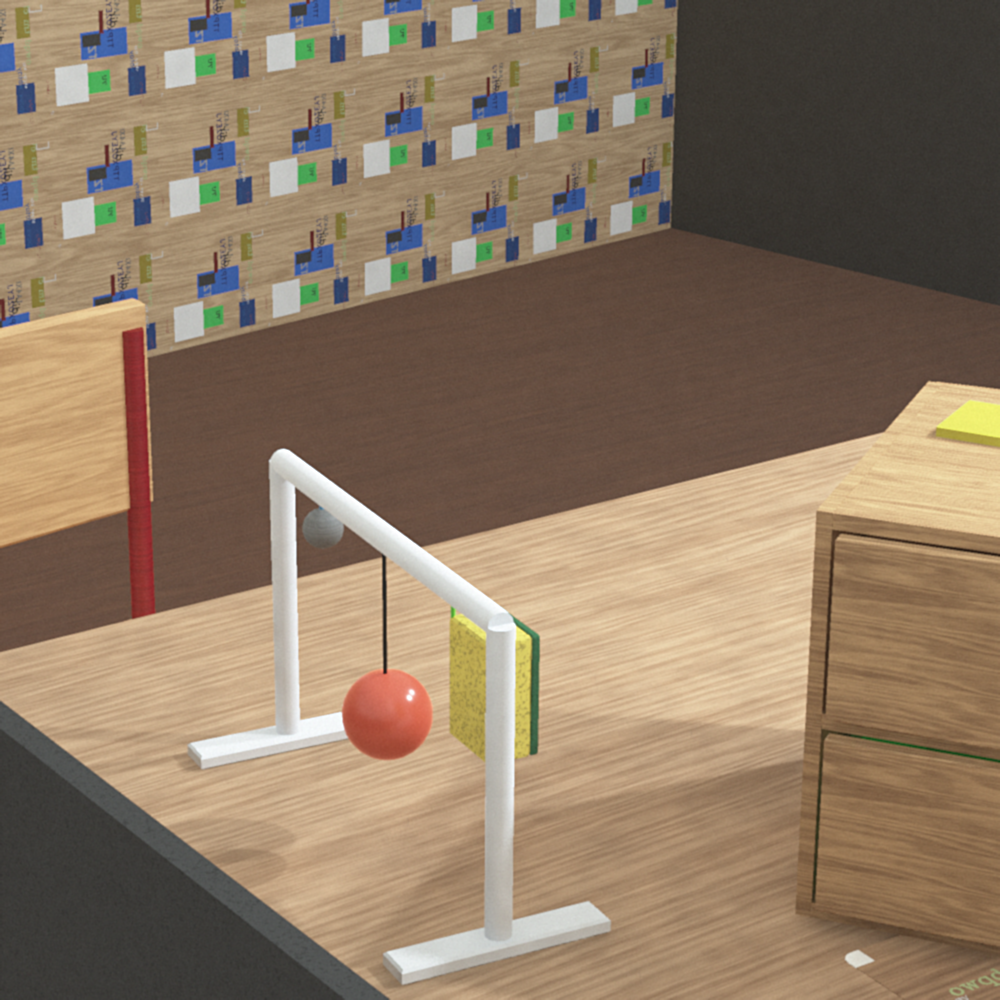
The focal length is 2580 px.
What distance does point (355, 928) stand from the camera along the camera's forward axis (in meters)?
1.80

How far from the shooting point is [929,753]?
1.74m

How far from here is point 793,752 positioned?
2.07 metres

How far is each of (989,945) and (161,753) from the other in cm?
67.8

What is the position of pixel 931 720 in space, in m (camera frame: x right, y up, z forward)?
(0.287, -0.147, 1.719)

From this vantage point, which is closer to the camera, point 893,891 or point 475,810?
point 893,891

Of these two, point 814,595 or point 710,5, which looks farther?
point 710,5

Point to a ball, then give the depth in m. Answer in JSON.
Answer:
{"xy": [322, 529], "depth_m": 1.924}

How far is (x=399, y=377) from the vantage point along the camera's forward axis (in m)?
5.54

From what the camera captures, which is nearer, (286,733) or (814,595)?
(814,595)

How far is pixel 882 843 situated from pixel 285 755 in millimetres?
523

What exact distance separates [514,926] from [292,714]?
1.157 feet

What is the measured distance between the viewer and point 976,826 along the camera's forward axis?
1.73m

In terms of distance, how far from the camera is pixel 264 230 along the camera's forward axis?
581.3cm

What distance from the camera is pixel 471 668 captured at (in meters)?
1.74

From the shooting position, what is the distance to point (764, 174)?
6533mm

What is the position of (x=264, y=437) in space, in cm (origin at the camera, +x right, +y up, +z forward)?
(-47.0, 12.5, 515.6)
